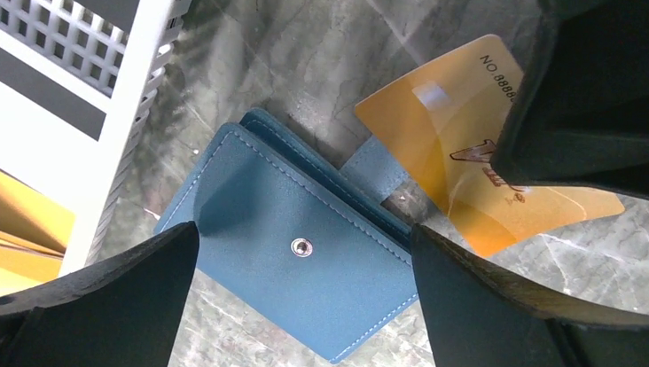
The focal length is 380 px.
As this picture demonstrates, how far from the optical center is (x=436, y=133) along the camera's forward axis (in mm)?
135

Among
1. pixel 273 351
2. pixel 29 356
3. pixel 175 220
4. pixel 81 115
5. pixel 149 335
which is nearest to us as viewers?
pixel 29 356

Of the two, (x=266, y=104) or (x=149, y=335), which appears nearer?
(x=149, y=335)

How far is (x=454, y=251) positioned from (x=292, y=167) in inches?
2.42

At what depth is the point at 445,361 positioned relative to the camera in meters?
0.108

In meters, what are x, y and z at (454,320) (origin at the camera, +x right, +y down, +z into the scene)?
(0.034, 0.036, 0.100)

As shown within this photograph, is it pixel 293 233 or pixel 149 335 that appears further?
pixel 293 233

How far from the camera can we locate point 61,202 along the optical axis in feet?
0.506

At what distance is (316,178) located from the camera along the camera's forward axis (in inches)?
5.67

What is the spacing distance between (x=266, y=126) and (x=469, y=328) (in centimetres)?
9.2

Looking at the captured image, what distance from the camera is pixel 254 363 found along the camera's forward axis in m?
0.223

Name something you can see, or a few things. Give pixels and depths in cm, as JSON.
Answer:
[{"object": "white slatted basket", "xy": [135, 102], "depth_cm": 10.5}, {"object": "teal-blue card holder", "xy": [299, 253], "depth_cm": 15.5}, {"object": "yellow-gold credit card", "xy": [450, 146], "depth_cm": 13.6}]

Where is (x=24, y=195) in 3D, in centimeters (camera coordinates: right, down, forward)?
(-13.3, 0.5, 16.6)

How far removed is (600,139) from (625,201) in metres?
0.066

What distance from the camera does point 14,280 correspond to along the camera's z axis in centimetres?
18.1

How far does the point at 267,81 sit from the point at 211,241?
69mm

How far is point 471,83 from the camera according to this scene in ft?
0.393

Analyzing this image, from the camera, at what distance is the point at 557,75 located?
8.1 cm
